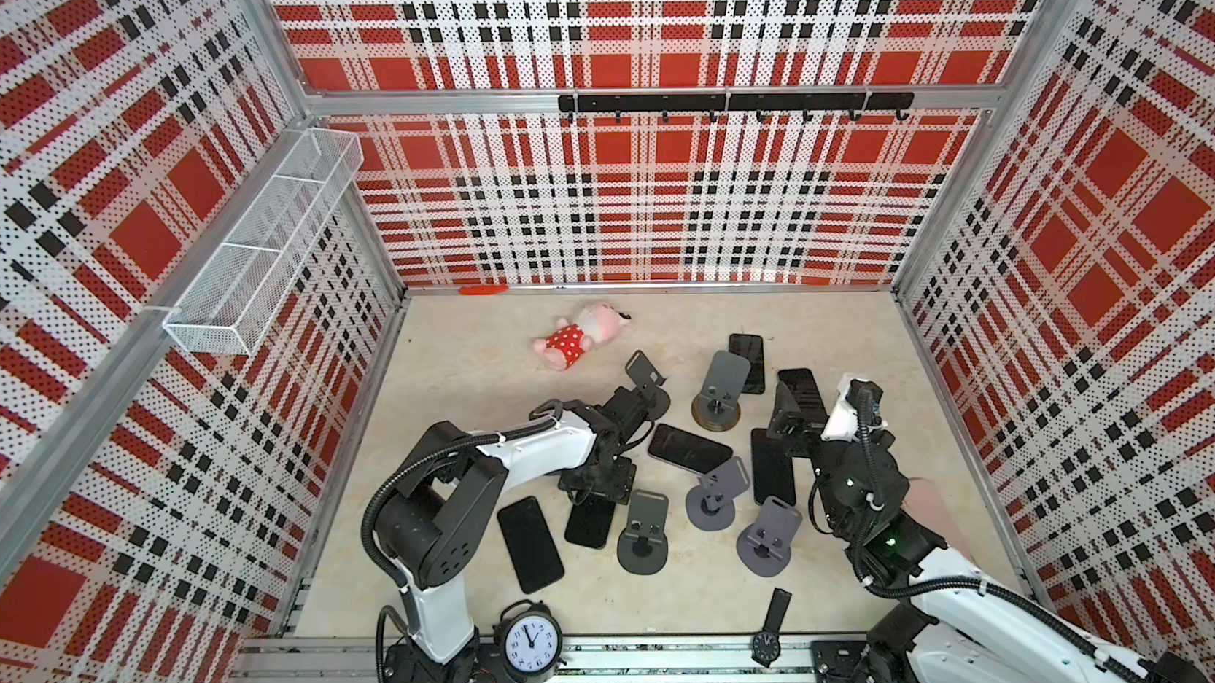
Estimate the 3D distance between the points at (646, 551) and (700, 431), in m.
0.243
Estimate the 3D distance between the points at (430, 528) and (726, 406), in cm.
60.2
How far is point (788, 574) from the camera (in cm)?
84.4
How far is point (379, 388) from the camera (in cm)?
107.5
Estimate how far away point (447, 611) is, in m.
0.585
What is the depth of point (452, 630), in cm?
61.8
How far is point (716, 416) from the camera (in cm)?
102.2
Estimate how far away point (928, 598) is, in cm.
55.1
